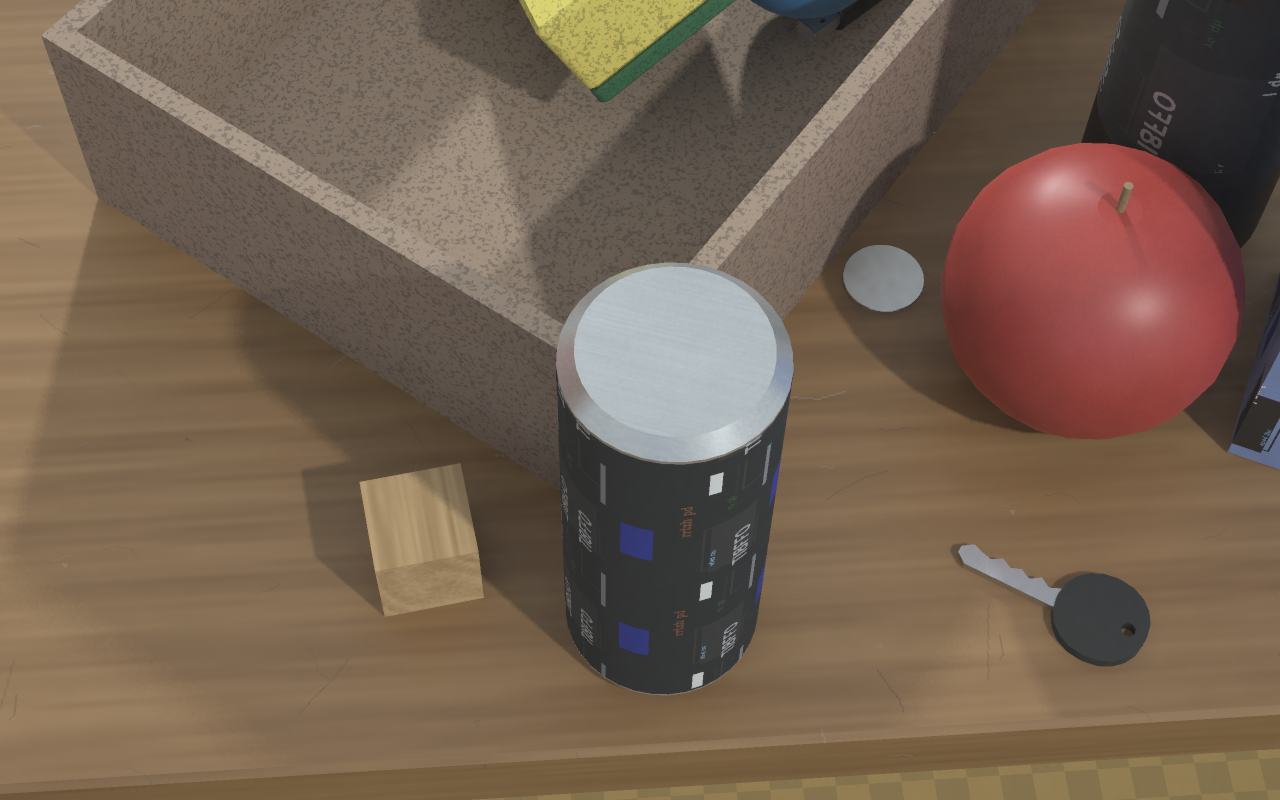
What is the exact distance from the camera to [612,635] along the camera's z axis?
0.520 m

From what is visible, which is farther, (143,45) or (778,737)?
(143,45)

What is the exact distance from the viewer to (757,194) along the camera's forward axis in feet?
1.783

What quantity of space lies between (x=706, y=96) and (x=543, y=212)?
0.070 m

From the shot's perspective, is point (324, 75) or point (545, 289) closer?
point (545, 289)

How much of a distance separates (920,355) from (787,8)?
4.77 inches

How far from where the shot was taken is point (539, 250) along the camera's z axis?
0.621m

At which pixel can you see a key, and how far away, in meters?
(1077, 608), 0.559 meters

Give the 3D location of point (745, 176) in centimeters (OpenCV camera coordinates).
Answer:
(3.3, -7.1, 63.8)

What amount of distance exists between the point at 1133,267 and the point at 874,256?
4.25 inches

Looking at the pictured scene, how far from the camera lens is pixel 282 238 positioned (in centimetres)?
57.0

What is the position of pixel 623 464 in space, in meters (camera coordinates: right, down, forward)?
(-0.004, 0.014, 0.442)

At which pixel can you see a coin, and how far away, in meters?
[883, 279], 0.619 meters

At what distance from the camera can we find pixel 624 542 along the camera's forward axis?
47.3cm

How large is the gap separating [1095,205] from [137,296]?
0.285m

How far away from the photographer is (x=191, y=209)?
59.5 centimetres

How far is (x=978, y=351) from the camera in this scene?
1.823ft

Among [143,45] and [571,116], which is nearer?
[143,45]

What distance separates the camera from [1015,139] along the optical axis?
25.62 inches
